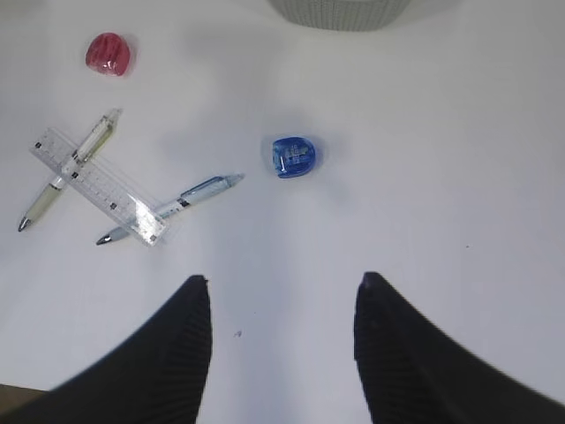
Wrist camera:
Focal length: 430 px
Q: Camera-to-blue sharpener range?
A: about 15.9 inches
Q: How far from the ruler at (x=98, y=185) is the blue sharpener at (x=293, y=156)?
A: about 7.7 inches
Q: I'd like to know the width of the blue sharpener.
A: about 1.6 inches
